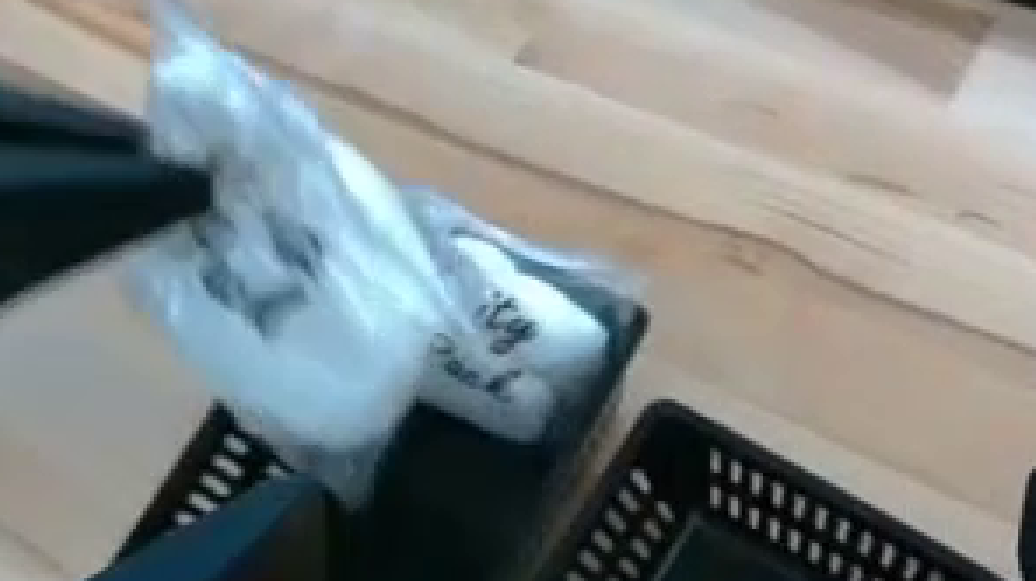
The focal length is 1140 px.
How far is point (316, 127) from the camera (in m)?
0.254
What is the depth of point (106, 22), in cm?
51.2
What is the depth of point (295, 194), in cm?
25.2
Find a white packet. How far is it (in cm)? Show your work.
Location: (299, 295)
Opposite edges: (168, 330), (344, 144)
Apparent size = √((344 - 168)² + (330 - 144)²) = 256 px
Physical size ≈ 6.2 cm
Distance from the camera = focal length × physical size / apparent size = 1140 × 6.2 / 256 = 27.6 cm
